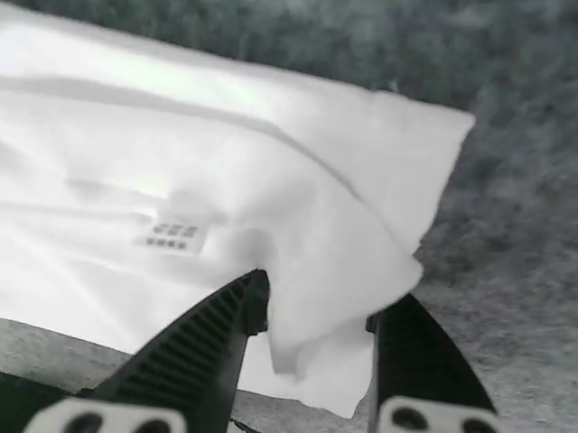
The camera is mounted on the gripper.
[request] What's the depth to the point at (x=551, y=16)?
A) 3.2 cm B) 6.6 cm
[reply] B
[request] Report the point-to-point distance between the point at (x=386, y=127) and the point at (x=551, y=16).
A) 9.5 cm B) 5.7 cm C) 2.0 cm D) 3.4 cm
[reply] D
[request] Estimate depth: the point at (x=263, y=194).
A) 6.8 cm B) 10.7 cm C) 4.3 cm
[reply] B
